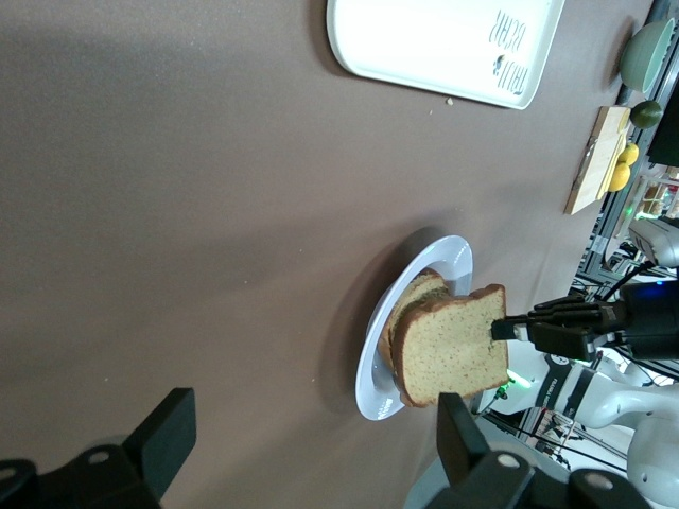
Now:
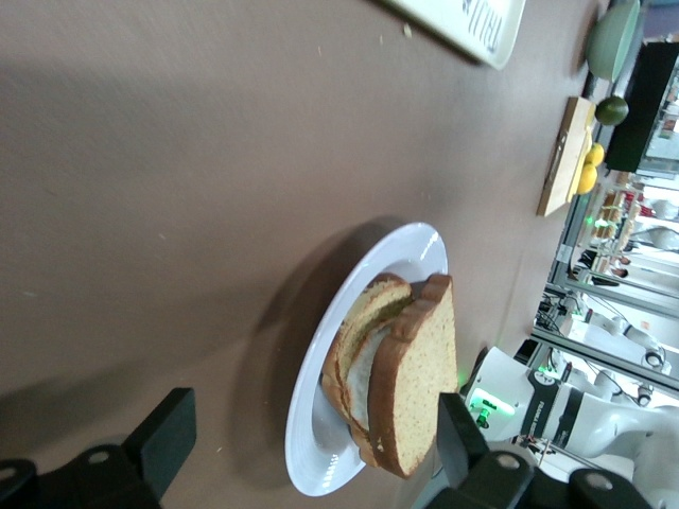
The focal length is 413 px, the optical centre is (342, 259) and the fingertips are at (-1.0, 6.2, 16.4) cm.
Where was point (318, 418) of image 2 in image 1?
[376, 368]
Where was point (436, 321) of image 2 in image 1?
[470, 312]
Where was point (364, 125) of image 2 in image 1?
[415, 169]
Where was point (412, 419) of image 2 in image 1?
[426, 367]
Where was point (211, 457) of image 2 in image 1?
[306, 385]
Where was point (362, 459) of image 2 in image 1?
[401, 401]
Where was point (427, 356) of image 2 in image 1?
[451, 331]
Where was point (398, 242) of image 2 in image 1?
[437, 250]
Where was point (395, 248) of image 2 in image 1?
[434, 254]
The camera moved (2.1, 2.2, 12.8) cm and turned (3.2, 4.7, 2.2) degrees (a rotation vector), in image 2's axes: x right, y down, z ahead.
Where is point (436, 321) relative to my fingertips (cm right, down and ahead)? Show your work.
Match in image 1: (470, 312)
Lens distortion: small
With the camera's turn undone = (470, 312) rotated by (-3.2, -4.7, -2.2) degrees = (437, 330)
Parallax in y = 330 - 321 = 9 px, too small to triangulate
Estimated depth ≈ 31.7 cm
Right of the camera = (x - centre x) × depth / focal length = (436 - 342) × 31.7 / 413 = 7.2 cm
Down from the camera = (y - centre y) × depth / focal length = (321 - 259) × 31.7 / 413 = 4.8 cm
From the fingertips = (right, down, depth) - fingertips = (7.2, 4.8, 31.7) - (-1.0, 6.2, 16.4) = (8.2, -1.4, 15.3) cm
Between the fingers? no
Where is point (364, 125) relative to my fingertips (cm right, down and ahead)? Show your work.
Match in image 1: (415, 169)
Lens distortion: small
With the camera's turn undone = (415, 169) rotated by (-3.2, -4.7, -2.2) degrees = (377, 192)
Parallax in y = 192 - 125 = 67 px
Pixels from centre = 192 - 259 = -67 px
Depth = (focal length × move down - pixels from centre × move ahead) / parallax = (413 × 2.2 - (-67) × 12.8) / 67 = (908.6 - (-857.6)) / 67 = 1766.2 / 67 = 26.4 cm
Right of the camera = (x - centre x) × depth / focal length = (364 - 342) × 26.4 / 413 = 1.4 cm
Down from the camera = (y - centre y) × depth / focal length = (125 - 259) × 26.4 / 413 = -8.6 cm
From the fingertips = (right, down, depth) - fingertips = (1.4, -8.6, 26.4) - (-1.0, 6.2, 16.4) = (2.4, -14.8, 10.0) cm
Between the fingers? no
